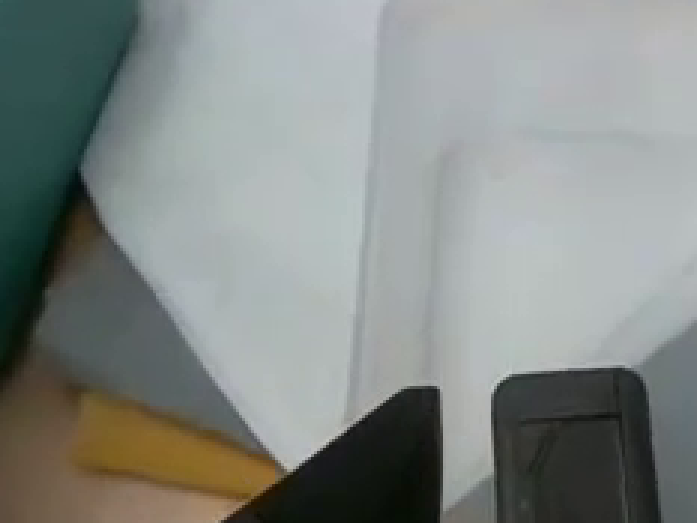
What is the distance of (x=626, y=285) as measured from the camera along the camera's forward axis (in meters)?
0.282

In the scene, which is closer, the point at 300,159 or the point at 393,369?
the point at 393,369

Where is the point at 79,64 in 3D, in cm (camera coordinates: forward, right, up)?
(32.0, -8.3, 6.2)

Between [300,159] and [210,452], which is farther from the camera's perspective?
[300,159]

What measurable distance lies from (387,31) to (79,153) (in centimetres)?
12.4

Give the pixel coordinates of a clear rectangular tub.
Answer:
(626, 258)

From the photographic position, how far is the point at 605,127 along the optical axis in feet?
1.000

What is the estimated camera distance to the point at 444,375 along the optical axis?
0.281 meters

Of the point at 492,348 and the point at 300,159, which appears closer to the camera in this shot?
the point at 492,348

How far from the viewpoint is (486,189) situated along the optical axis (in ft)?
0.998

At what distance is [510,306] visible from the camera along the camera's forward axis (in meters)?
0.286

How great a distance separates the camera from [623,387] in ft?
0.607

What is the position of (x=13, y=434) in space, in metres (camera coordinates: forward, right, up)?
(0.309, -0.099, -0.052)

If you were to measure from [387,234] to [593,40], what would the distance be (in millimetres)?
84

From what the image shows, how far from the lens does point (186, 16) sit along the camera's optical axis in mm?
353

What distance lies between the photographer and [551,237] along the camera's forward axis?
293 millimetres

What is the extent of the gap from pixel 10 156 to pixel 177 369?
0.248 ft
